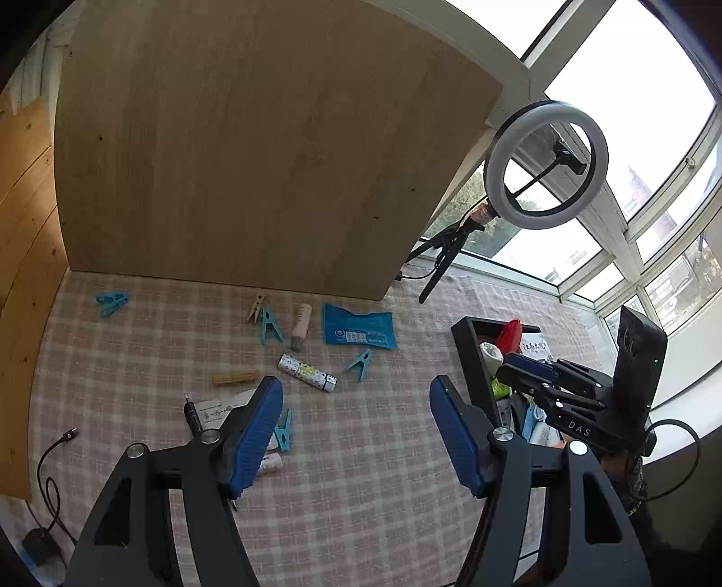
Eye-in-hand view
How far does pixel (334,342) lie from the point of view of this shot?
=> 0.403 m
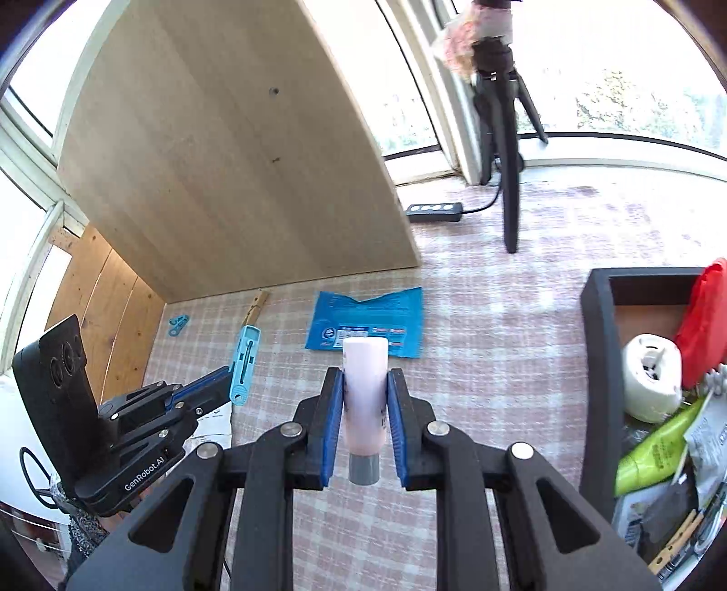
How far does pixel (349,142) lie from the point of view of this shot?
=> 0.187 m
